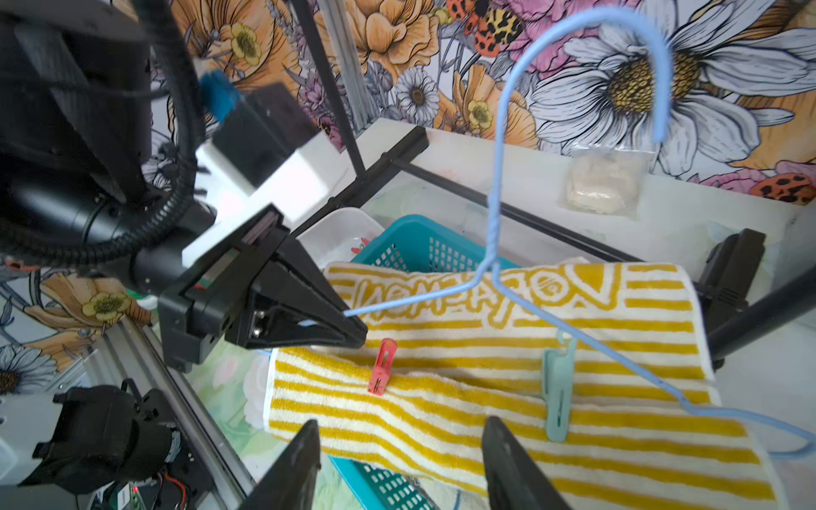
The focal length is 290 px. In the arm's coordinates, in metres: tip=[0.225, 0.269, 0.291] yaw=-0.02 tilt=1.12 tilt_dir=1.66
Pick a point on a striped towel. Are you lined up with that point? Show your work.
Striped towel: pixel (641, 455)
Where the gripper would land if lowered straight down: (444, 465)
Gap right in the picture ~ 0.131 m
Gap up in the picture ~ 0.005 m
Picture right, in the arm's axes = (cos(yaw), sin(yaw)) = (cos(-0.02), sin(-0.02)) = (1.000, -0.020)
Picture up, in the arm's axes = (-sin(yaw), cos(yaw)) = (0.020, 1.000)
Move = gap right * picture right + gap up * picture up = 0.131 * (1.000, -0.020) + 0.005 * (0.020, 1.000) = (0.131, 0.002) m
Target = tip + move = (0.225, 0.269) + (0.131, 0.002) = (0.356, 0.271) m
Distance to move = sqrt(0.131**2 + 0.002**2) = 0.131 m
Lined up (within 0.02 m)? 0.131 >= 0.02, so no
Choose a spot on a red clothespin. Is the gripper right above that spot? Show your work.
Red clothespin: pixel (381, 372)
Where the gripper would land if lowered straight down: (444, 465)
Gap right in the picture ~ -0.045 m
Gap up in the picture ~ 0.058 m
Picture right, in the arm's axes = (cos(yaw), sin(yaw)) = (cos(-0.02), sin(-0.02)) = (1.000, -0.020)
Picture up, in the arm's axes = (-sin(yaw), cos(yaw)) = (0.020, 1.000)
Move = gap right * picture right + gap up * picture up = -0.045 * (1.000, -0.020) + 0.058 * (0.020, 1.000) = (-0.044, 0.059) m
Target = tip + move = (0.225, 0.269) + (-0.044, 0.059) = (0.181, 0.328) m
Distance to move = sqrt((-0.044)**2 + 0.059**2) = 0.074 m
Lined up (within 0.02 m)? 0.074 >= 0.02, so no
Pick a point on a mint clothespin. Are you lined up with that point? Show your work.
Mint clothespin: pixel (559, 362)
Where the gripper would land if lowered straight down: (444, 465)
Gap right in the picture ~ 0.088 m
Gap up in the picture ~ 0.055 m
Picture right, in the arm's axes = (cos(yaw), sin(yaw)) = (cos(-0.02), sin(-0.02)) = (1.000, -0.020)
Picture up, in the arm's axes = (-sin(yaw), cos(yaw)) = (0.020, 1.000)
Move = gap right * picture right + gap up * picture up = 0.088 * (1.000, -0.020) + 0.055 * (0.020, 1.000) = (0.089, 0.053) m
Target = tip + move = (0.225, 0.269) + (0.089, 0.053) = (0.314, 0.322) m
Distance to move = sqrt(0.089**2 + 0.053**2) = 0.104 m
Lined up (within 0.02 m)? 0.104 >= 0.02, so no
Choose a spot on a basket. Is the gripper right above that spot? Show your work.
Basket: pixel (417, 247)
Where the gripper would land if lowered straight down: (444, 465)
Gap right in the picture ~ -0.025 m
Gap up in the picture ~ 0.256 m
Picture right, in the arm's axes = (cos(yaw), sin(yaw)) = (cos(-0.02), sin(-0.02)) = (1.000, -0.020)
Picture up, in the arm's axes = (-sin(yaw), cos(yaw)) = (0.020, 1.000)
Move = gap right * picture right + gap up * picture up = -0.025 * (1.000, -0.020) + 0.256 * (0.020, 1.000) = (-0.020, 0.257) m
Target = tip + move = (0.225, 0.269) + (-0.020, 0.257) = (0.205, 0.526) m
Distance to move = sqrt((-0.020)**2 + 0.257**2) = 0.258 m
Lined up (within 0.02 m)? 0.258 >= 0.02, so no
